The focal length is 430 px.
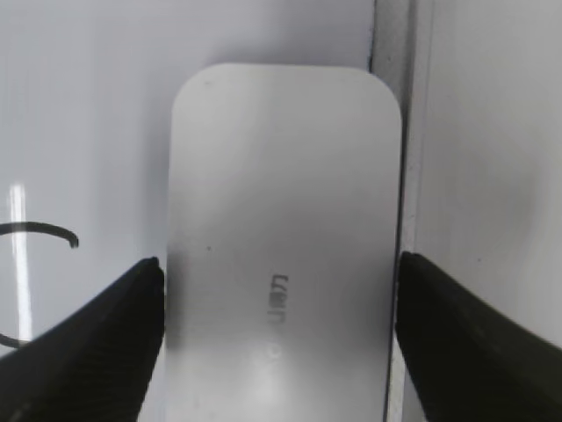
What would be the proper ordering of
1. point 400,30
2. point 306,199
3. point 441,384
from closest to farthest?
point 441,384
point 306,199
point 400,30

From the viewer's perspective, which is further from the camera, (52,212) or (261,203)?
(52,212)

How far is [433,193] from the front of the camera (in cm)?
14.8

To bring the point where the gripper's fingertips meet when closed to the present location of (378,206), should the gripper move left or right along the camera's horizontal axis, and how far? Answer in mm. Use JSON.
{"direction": "right", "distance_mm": 27}

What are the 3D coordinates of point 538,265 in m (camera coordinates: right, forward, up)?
(0.088, 0.150, -0.024)

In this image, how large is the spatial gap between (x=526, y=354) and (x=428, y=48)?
103 mm

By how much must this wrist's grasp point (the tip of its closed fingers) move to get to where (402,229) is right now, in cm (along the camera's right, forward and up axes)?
(4.3, 2.8, 1.4)

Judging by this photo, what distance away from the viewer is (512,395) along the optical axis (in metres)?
0.067

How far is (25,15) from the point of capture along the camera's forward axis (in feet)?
0.467

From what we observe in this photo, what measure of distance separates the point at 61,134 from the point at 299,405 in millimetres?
115

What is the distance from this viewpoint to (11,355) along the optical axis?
7.4 centimetres

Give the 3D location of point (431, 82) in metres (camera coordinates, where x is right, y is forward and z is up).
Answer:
(0.049, 0.144, 0.038)

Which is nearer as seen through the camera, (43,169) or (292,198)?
(292,198)

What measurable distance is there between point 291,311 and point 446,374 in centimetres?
4.2

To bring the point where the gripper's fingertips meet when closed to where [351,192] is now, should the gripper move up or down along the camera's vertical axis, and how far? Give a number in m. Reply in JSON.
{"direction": "up", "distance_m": 0.026}

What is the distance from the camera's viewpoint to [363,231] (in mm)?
117

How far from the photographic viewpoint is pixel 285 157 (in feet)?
0.380

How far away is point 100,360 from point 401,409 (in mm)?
117

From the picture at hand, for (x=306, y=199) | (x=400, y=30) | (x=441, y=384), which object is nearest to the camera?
(x=441, y=384)

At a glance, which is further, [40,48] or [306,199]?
[40,48]

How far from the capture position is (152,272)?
0.353 feet

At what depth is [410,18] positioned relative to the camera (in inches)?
5.53

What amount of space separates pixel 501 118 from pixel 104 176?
0.135 meters

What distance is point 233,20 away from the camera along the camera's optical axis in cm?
14.0

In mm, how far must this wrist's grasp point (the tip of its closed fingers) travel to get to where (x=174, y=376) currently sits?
39

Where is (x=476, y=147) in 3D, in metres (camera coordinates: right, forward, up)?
(0.065, 0.146, 0.016)

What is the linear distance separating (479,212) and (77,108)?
0.461ft
